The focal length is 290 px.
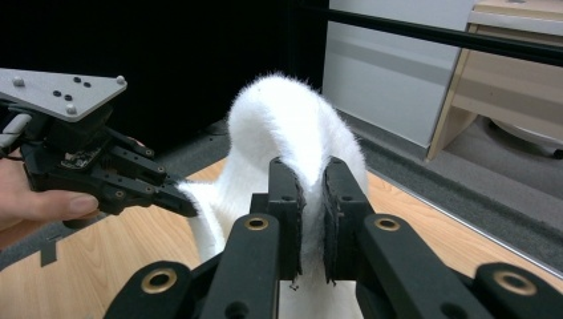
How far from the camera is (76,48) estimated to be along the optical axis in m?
1.073

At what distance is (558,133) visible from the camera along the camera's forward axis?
41.69 inches

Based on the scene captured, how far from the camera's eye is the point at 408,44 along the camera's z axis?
1292 mm

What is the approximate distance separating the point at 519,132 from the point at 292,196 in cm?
187.6

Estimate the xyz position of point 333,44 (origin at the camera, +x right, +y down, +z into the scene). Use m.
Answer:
(0.293, -0.634, 1.594)

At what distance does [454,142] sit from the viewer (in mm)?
1597

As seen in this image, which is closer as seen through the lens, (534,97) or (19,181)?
(19,181)

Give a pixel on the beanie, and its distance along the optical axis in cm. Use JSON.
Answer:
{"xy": [292, 126], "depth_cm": 11.5}

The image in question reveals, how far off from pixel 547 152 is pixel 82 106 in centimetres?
199.1

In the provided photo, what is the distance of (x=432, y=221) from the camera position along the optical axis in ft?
1.542

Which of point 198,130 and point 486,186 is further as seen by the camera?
point 198,130

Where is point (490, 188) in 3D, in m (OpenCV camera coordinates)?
(0.962, 0.133, 1.314)

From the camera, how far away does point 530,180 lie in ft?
4.393

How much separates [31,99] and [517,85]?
1.408m

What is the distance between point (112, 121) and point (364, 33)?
1271 millimetres

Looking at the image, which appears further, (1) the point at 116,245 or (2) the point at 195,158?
(2) the point at 195,158

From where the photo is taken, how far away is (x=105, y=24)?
3.603 ft

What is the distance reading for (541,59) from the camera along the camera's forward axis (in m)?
0.747
